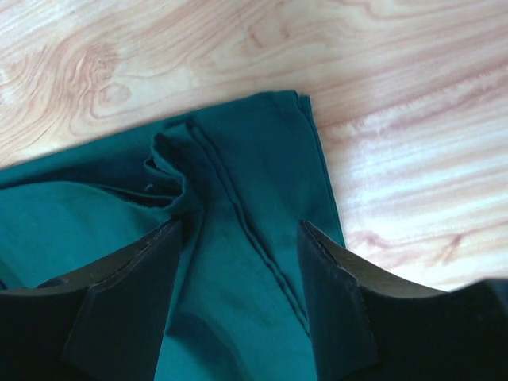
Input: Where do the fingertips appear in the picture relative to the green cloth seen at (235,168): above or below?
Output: below
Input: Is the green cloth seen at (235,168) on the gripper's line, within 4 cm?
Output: yes
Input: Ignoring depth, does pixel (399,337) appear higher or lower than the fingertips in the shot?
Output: lower
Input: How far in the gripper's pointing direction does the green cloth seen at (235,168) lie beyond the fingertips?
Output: 2.2 cm
